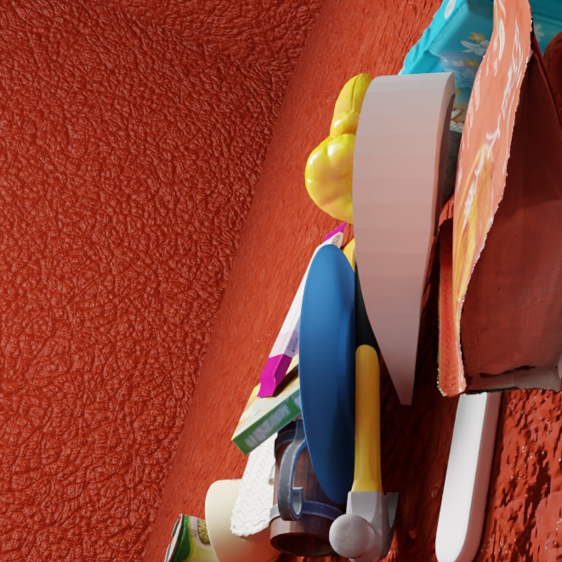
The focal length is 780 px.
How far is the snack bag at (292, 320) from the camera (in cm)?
81.6
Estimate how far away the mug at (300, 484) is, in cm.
74.4
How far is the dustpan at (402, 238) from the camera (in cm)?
61.6
